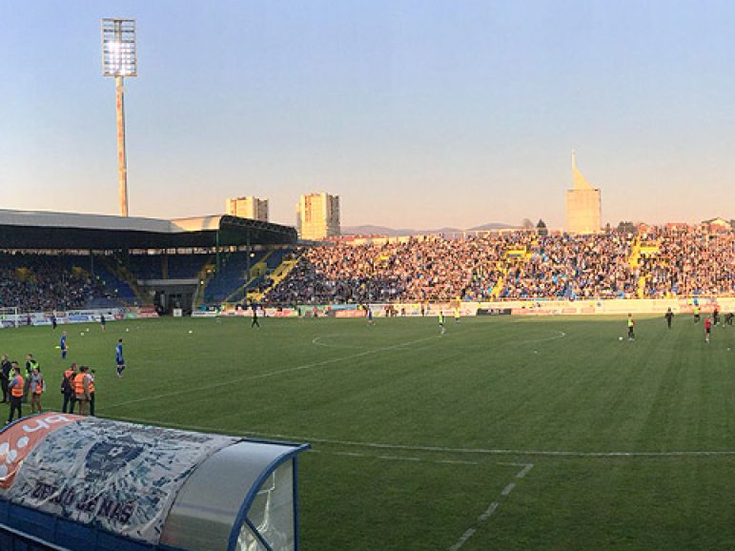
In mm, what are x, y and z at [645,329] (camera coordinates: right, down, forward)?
(15306, 2970, 43389)

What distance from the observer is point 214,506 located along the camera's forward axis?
7.92m

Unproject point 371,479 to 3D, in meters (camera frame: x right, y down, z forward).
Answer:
(0.07, 3.71, 14.39)

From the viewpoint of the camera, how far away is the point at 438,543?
36.0ft

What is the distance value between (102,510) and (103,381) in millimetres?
20280

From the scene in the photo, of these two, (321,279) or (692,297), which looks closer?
(692,297)

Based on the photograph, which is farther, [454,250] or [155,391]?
[454,250]

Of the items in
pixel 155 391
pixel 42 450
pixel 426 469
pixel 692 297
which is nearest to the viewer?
pixel 42 450

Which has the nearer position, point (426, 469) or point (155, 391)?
point (426, 469)

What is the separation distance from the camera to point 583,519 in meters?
11.8

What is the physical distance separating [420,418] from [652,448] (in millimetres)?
5872

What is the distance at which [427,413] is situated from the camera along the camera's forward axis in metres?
20.4

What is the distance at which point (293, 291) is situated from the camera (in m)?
72.6

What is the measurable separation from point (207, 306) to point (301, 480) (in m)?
59.4

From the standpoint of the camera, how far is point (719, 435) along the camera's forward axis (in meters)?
17.0

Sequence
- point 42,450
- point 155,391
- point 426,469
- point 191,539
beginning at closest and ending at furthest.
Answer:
point 191,539 < point 42,450 < point 426,469 < point 155,391

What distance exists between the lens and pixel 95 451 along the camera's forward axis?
368 inches

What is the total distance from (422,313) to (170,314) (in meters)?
24.1

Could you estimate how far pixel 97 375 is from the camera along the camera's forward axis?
2977cm

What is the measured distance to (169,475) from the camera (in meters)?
8.53

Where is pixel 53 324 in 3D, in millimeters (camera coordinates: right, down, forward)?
(-22575, 3547, 57153)

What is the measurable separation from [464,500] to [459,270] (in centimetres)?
6082

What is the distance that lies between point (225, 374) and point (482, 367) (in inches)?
372
